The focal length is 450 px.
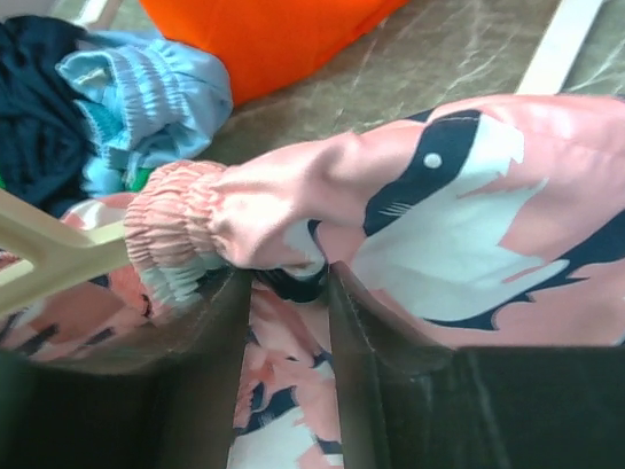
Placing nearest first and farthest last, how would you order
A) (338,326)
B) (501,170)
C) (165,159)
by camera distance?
(338,326) → (501,170) → (165,159)

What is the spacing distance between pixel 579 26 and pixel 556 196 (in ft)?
1.055

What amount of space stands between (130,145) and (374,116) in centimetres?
22.2

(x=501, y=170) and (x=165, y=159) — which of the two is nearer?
(x=501, y=170)

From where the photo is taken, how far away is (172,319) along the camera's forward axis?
9.3cm

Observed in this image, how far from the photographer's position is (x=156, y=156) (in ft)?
1.338

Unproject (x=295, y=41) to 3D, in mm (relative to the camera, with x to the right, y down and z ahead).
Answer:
(-15, -166, 381)

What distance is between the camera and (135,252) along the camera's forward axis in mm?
126

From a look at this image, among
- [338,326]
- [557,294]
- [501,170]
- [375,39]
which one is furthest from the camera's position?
[375,39]

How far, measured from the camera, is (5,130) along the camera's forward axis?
1.601ft

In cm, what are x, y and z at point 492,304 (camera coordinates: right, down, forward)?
(6.5, 2.5, 16.4)

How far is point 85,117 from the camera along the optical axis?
466 millimetres

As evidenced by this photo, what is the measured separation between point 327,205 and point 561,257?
0.083m

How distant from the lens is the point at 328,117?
1.445ft

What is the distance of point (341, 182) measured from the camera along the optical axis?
0.367ft

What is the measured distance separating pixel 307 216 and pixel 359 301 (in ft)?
0.079

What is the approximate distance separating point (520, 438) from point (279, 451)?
0.999 ft

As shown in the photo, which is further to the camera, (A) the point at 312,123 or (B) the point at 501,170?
(A) the point at 312,123

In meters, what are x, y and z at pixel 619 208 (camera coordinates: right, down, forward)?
(0.087, -0.007, 0.127)

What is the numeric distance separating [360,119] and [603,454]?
0.418 m

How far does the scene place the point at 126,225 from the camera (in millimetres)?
126

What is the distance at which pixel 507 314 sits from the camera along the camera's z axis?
0.557 feet

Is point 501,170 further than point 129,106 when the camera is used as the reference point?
No
